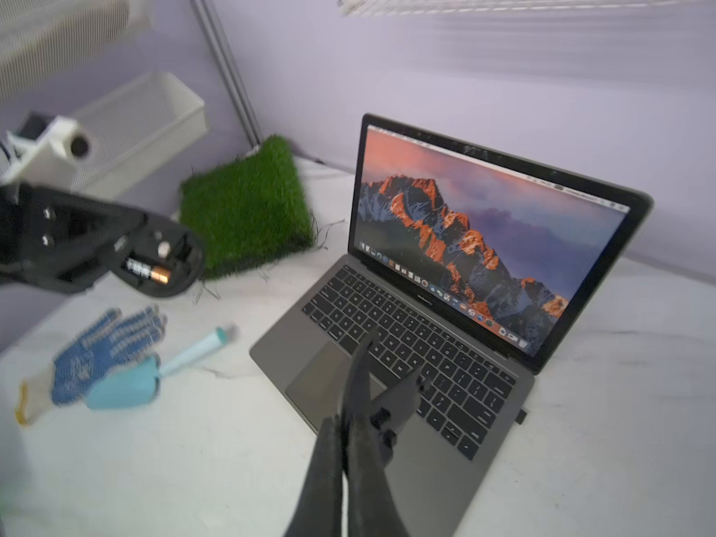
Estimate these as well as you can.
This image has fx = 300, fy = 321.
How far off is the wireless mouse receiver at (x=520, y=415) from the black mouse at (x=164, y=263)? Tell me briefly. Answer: roughly 379 mm
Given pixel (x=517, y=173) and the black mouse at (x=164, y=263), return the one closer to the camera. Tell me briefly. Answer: Going with the black mouse at (x=164, y=263).
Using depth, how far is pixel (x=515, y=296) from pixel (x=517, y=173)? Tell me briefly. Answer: About 124 mm apart.
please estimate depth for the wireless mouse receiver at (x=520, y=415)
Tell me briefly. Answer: Depth: 341 mm.
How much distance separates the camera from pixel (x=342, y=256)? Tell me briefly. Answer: I'd estimate 516 mm.
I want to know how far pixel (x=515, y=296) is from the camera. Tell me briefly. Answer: 344 mm.
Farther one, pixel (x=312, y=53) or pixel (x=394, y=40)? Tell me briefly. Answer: I think pixel (x=312, y=53).
